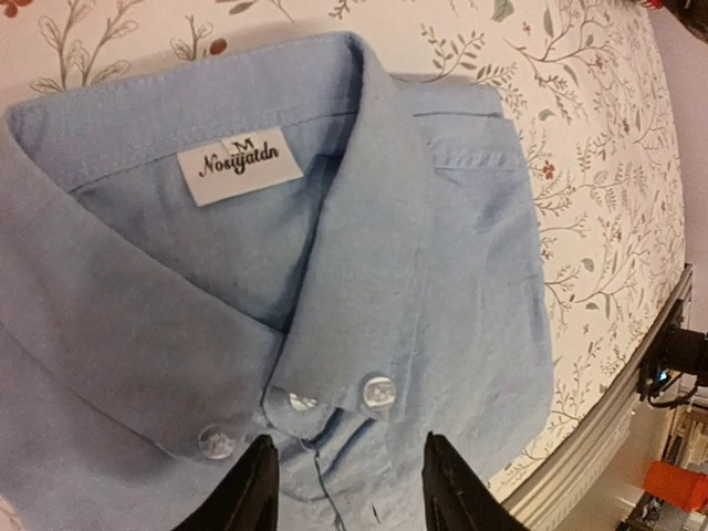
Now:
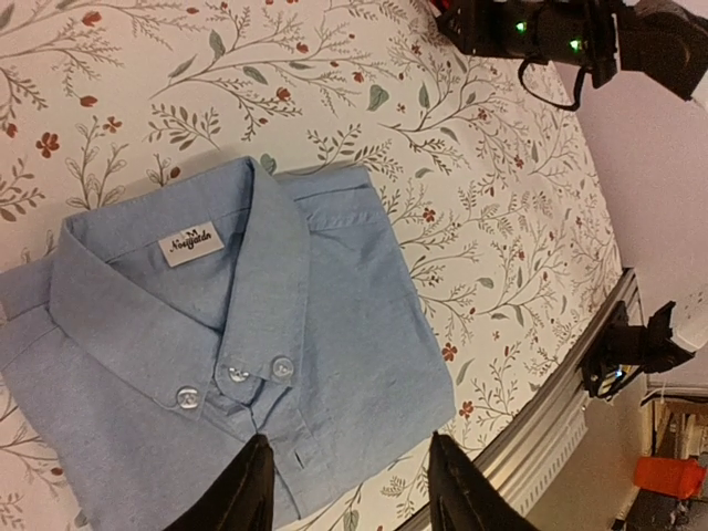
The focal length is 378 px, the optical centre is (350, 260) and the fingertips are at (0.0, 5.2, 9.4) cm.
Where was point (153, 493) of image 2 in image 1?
out of view
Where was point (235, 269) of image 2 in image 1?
[318, 219]
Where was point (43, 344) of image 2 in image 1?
out of view
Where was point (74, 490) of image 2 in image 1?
out of view
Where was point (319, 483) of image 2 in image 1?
out of view
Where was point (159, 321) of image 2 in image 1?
[169, 308]
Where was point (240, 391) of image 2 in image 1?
[302, 423]
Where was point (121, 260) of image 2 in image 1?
[102, 187]
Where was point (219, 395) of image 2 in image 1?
[267, 427]
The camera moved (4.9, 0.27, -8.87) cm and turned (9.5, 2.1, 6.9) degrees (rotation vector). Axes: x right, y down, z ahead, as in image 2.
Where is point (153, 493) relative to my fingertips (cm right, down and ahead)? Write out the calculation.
Same point in image 1: out of view, so can't triangulate
Depth ≈ 16.2 cm
Right of the camera ≈ -10.9 cm
Down from the camera ≈ 13.0 cm
Offset = (right, down, depth) - fingertips = (-10.9, 13.0, 16.2) - (0.0, 5.2, 9.4) = (-10.9, 7.8, 6.8) cm
Would closing now pinch that exact spot? no
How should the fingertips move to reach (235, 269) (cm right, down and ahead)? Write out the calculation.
Same point in image 1: (318, 219)
Lens distortion: small
Corrected for the turn = (318, 219) rotated by (-9.5, -2.1, -6.9) degrees = (303, 287)
Disparity in x = 303 - 235 = 68 px
Pixels from centre = 303 - 350 = -47 px
Depth = (focal length * move right - pixels from centre * move ahead) / disparity = (378 * 4.9 - (-47) * (-8.87)) / 68 = (1852.2 - 416.89) / 68 = 1435.31 / 68 = 21.1 cm
Right of the camera ≈ -6.6 cm
Down from the camera ≈ 0.5 cm
Offset = (right, down, depth) - fingertips = (-6.6, 0.5, 21.1) - (0.0, 5.2, 9.4) = (-6.6, -4.7, 11.7) cm
Would closing now pinch that exact spot? no
